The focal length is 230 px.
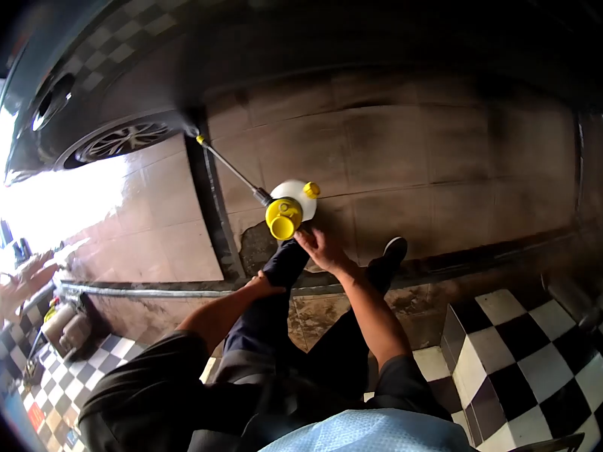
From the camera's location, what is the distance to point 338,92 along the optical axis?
90.4 centimetres

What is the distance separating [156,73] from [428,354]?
2179 mm

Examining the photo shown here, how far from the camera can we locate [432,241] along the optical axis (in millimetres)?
1096

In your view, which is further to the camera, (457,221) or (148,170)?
(148,170)

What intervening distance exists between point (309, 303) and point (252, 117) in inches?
39.83

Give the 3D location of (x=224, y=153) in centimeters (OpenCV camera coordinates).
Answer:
(-37.5, -35.2, 105.1)

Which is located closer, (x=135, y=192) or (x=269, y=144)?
(x=269, y=144)

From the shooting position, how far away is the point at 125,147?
2.821ft

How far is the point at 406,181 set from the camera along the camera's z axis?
38.59 inches

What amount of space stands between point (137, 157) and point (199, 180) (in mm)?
495

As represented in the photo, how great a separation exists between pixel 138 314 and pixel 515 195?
2.695m

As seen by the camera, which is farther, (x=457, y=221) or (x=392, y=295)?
(x=392, y=295)

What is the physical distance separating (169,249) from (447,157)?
1.588m

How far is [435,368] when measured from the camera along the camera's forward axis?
116.6 centimetres

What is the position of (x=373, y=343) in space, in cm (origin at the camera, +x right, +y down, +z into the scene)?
(14.2, 23.7, 40.8)

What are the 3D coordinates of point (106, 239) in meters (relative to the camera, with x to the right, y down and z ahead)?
(-1.578, 0.107, 1.376)

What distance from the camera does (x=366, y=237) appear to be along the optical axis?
118.7 cm

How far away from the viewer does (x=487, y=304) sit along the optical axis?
0.976m

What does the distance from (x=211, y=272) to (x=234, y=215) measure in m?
0.380

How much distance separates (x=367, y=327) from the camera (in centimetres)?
41.6

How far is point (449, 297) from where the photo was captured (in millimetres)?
1136
